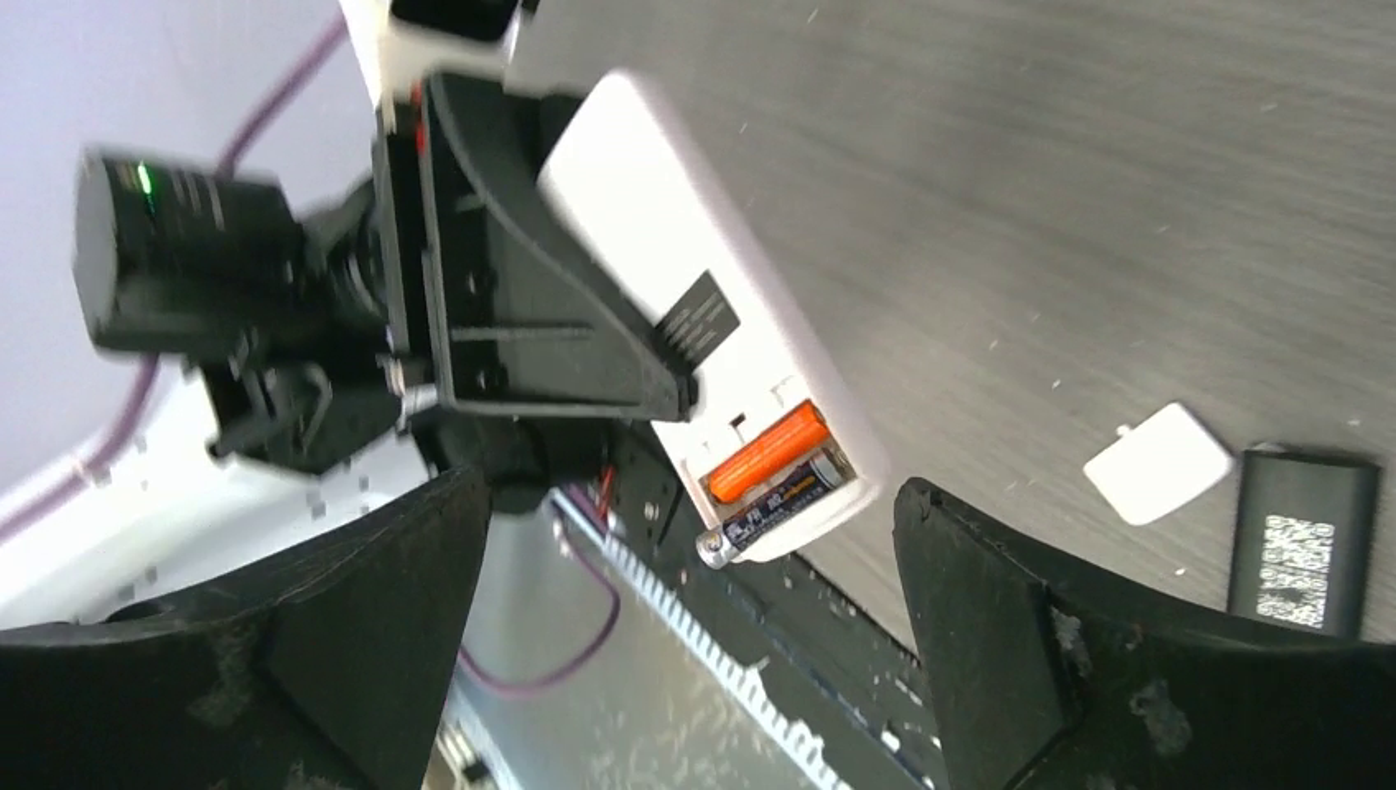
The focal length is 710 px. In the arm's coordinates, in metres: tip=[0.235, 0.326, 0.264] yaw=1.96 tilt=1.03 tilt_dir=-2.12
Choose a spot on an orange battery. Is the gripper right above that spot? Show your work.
Orange battery: pixel (767, 453)
Going straight down, the gripper lands at: (782, 455)
Gap right in the image ≈ -0.004 m
Gap up in the image ≈ 0.000 m
Image right, in the arm's axes = (cos(yaw), sin(yaw)) = (cos(1.96), sin(1.96)) = (-0.379, 0.925)
Image up, in the arm's axes = (-sin(yaw), cos(yaw)) = (-0.925, -0.379)
Move = gap right · image right + gap up · image up = -0.004 · (-0.379, 0.925) + 0.000 · (-0.925, -0.379) = (0.002, -0.004) m
Goal = tip + move = (0.235, 0.326) + (0.002, -0.004) = (0.237, 0.322) m
Distance to move = √(0.002² + (-0.004)²) = 0.004 m
Lined up (within 0.02 m)? 0.004 < 0.02, so yes
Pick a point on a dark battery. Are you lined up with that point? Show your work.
Dark battery: pixel (786, 499)
Going straight down, the gripper lands at: (782, 455)
Gap right in the image ≈ 0.000 m
Gap up in the image ≈ -0.011 m
Image right, in the arm's axes = (cos(yaw), sin(yaw)) = (cos(1.96), sin(1.96)) = (-0.379, 0.925)
Image up, in the arm's axes = (-sin(yaw), cos(yaw)) = (-0.925, -0.379)
Move = gap right · image right + gap up · image up = 0.000 · (-0.379, 0.925) + (-0.011) · (-0.925, -0.379) = (0.010, 0.004) m
Goal = tip + move = (0.235, 0.326) + (0.010, 0.004) = (0.245, 0.330) m
Distance to move = √(0.010² + 0.004²) = 0.011 m
Lined up (within 0.02 m)? 0.011 < 0.02, so yes
